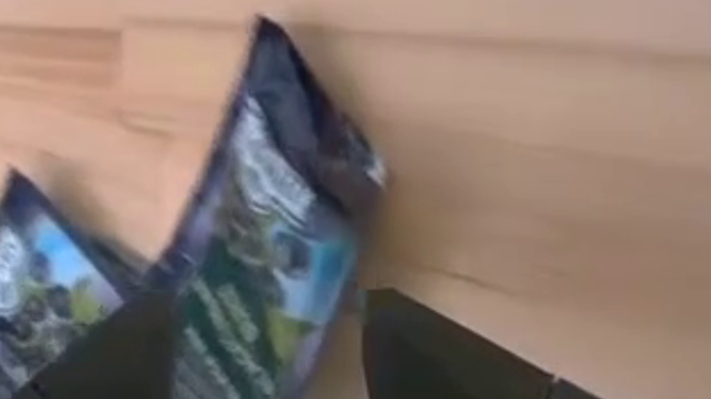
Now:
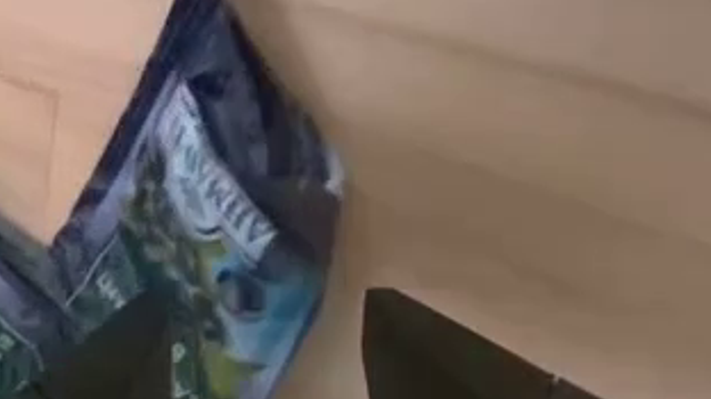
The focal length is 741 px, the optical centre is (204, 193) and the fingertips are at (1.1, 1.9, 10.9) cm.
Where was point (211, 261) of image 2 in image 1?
[268, 231]
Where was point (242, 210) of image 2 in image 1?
[291, 181]
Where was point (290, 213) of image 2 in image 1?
[332, 182]
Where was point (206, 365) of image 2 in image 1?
[270, 331]
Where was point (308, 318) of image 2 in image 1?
[349, 275]
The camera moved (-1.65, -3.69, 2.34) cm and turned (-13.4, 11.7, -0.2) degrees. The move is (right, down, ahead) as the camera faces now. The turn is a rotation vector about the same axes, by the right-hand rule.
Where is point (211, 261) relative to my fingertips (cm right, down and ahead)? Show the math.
Same point in image 1: (268, 231)
Lens distortion: small
Corrected for the turn = (268, 231) rotated by (13.4, -11.7, 0.2) degrees = (115, 55)
Disparity in y = 55 - 261 = -206 px
Pixels from centre = 55 - 193 = -138 px
Depth = (focal length * move down - pixels from centre * move ahead) / disparity = (741 * (-3.69) - (-138) * 2.34) / (-206) = (-2734.29 - (-322.92)) / (-206) = -2411.37 / (-206) = 11.7 cm
Right of the camera = (x - centre x) * depth / focal length = (211 - 204) * 11.7 / 741 = 0.1 cm
Down from the camera = (y - centre y) * depth / focal length = (261 - 193) * 11.7 / 741 = 1.1 cm
Offset = (right, down, depth) - fingertips = (0.1, 1.1, 11.7) - (1.1, 1.9, 10.9) = (-1.0, -0.8, 0.8) cm
If I closed now, would that point be between the fingertips? maybe
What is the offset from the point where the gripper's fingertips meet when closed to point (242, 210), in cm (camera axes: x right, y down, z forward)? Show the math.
Same point in image 1: (291, 181)
Lens distortion: small
Corrected for the turn = (291, 181) rotated by (13.4, -11.7, 0.2) degrees = (139, 3)
Disparity in y = 3 - 210 = -207 px
Pixels from centre = 3 - 193 = -190 px
Depth = (focal length * move down - pixels from centre * move ahead) / disparity = (741 * (-3.69) - (-190) * 2.34) / (-207) = (-2734.29 - (-444.6)) / (-207) = -2289.69 / (-207) = 11.1 cm
Right of the camera = (x - centre x) * depth / focal length = (242 - 204) * 11.1 / 741 = 0.6 cm
Down from the camera = (y - centre y) * depth / focal length = (210 - 193) * 11.1 / 741 = 0.3 cm
Offset = (right, down, depth) - fingertips = (0.6, 0.3, 11.1) - (1.1, 1.9, 10.9) = (-0.5, -1.6, 0.2) cm
If I closed now, would that point be between the fingertips? maybe
